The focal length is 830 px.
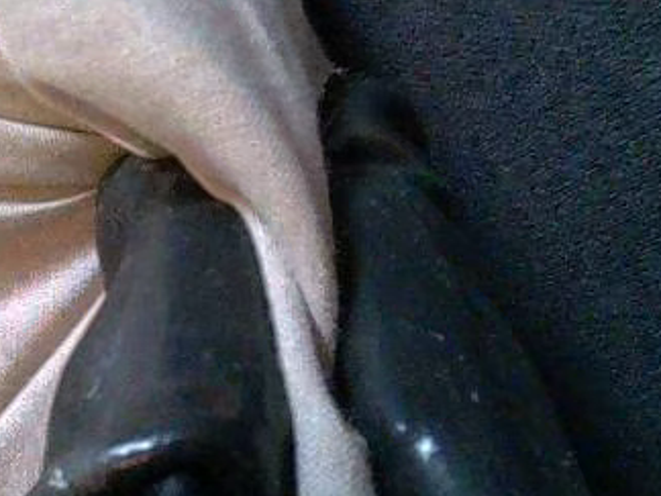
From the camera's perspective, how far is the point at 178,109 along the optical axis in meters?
0.06

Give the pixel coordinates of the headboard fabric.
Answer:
[619, 105]

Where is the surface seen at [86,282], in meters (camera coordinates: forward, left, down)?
(0.085, 0.026, 0.004)

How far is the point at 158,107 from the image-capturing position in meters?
0.06

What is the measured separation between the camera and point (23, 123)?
0.08m

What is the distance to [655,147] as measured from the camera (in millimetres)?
113

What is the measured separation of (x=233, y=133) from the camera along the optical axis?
6.3 centimetres

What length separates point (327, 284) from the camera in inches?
2.40

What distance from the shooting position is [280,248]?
6.2 cm

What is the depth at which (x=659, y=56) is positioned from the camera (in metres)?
0.11

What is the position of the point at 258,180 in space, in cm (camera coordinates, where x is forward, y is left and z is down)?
(6.3, 0.6, -0.5)

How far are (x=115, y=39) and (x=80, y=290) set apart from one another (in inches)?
1.23
